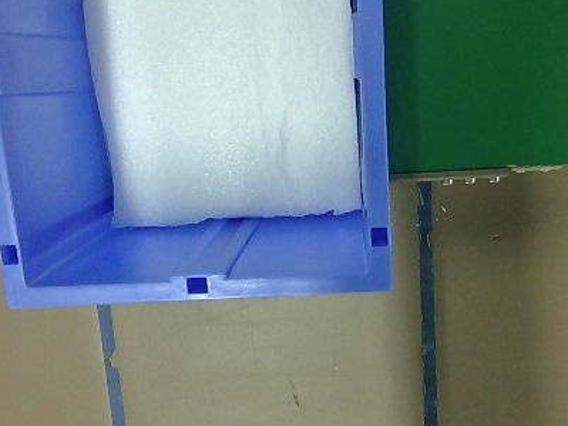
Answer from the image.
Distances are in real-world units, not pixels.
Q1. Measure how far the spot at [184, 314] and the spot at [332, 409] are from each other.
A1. ~13.4 centimetres

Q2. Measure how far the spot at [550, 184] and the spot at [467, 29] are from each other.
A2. ~14.4 centimetres

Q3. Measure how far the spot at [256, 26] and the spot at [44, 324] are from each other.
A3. ~27.2 centimetres

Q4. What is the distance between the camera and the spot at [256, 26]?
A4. ~41.8 centimetres

